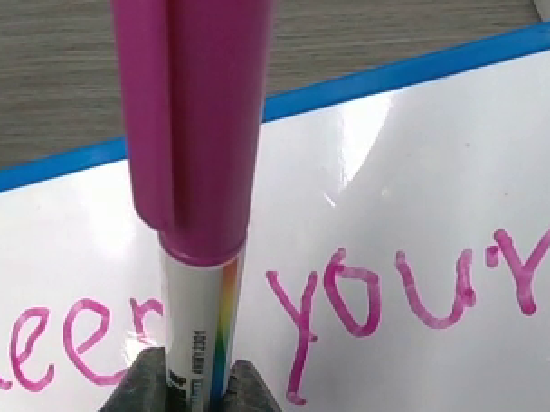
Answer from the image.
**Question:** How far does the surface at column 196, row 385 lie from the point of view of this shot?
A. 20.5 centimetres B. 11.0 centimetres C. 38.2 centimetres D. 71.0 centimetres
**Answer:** B

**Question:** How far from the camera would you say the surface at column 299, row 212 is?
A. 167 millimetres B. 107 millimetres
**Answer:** A

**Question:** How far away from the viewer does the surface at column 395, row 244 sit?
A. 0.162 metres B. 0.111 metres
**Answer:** A

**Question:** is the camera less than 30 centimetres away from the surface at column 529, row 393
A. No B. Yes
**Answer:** B

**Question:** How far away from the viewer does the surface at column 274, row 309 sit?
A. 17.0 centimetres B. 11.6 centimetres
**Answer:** A

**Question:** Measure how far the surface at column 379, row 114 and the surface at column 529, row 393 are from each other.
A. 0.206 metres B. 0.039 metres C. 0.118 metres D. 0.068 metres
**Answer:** D

